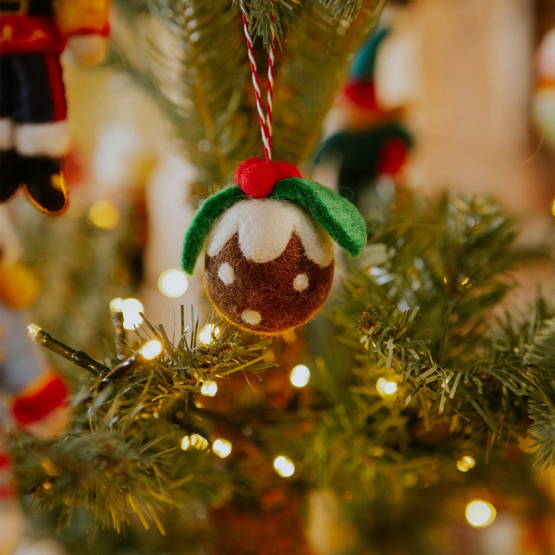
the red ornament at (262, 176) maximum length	0.021 m
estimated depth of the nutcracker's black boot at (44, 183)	0.270 m
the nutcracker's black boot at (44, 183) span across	0.014 m
